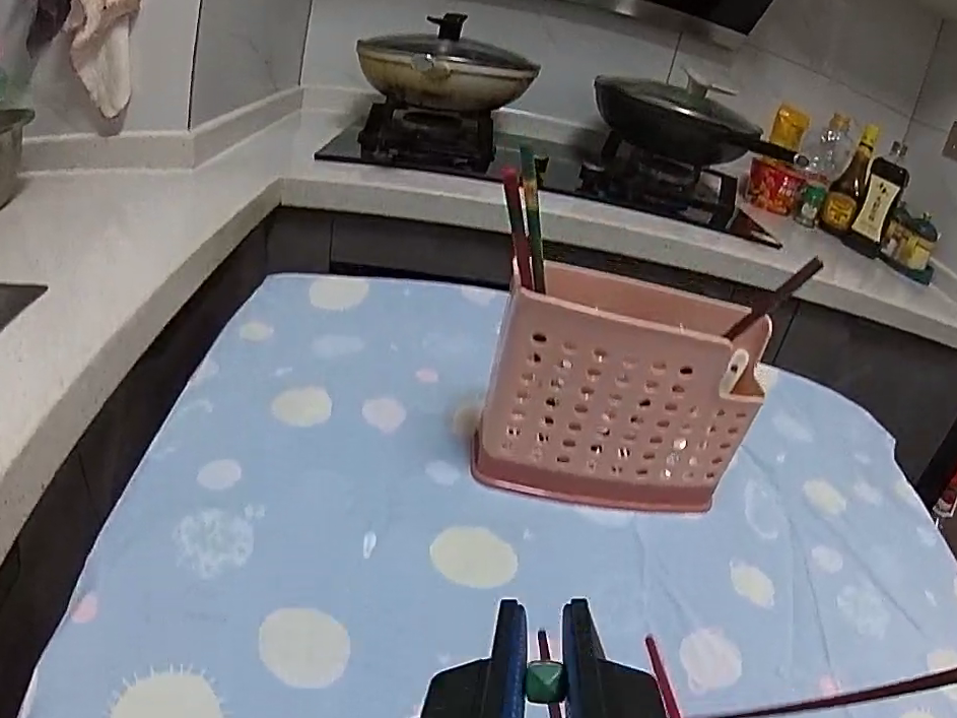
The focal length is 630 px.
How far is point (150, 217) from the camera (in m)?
0.538
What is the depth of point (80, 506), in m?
0.356
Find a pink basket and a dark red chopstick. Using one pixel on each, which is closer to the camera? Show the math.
Pink basket: at (624, 415), depth ≈ 39.7 cm
Dark red chopstick: at (839, 700), depth ≈ 32.9 cm
Compare the depths: 32.9 < 39.7
Closer: dark red chopstick
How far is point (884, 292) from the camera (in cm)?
96.0
